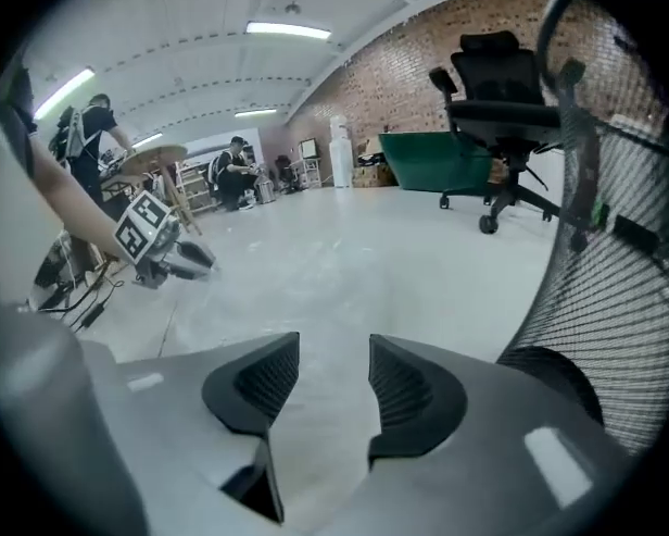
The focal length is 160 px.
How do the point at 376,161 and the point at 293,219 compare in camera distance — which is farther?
the point at 376,161

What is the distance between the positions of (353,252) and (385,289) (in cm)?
17.4

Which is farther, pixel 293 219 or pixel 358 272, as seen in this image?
pixel 293 219

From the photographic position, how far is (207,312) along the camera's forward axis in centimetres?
28.0

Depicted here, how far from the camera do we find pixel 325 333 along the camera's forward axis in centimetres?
22.8

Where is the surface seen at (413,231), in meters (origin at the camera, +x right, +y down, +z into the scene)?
(0.273, -0.126, 0.527)

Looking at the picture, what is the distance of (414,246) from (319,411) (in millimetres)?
431

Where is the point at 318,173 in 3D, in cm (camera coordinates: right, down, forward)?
(-40.8, -245.8, 387.2)

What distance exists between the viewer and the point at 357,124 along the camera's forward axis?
7.379ft

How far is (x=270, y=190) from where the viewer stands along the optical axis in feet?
7.28

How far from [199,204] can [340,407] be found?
5622 mm

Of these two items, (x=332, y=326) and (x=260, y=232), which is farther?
(x=260, y=232)

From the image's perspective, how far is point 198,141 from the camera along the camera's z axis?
3253 mm

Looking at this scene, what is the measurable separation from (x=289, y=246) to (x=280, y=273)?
0.18 meters

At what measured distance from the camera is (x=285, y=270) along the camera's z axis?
1.316ft

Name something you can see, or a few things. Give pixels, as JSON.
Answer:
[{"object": "mesh wall", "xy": [605, 258]}]

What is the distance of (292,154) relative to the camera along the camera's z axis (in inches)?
184.16

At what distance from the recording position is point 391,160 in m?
1.48
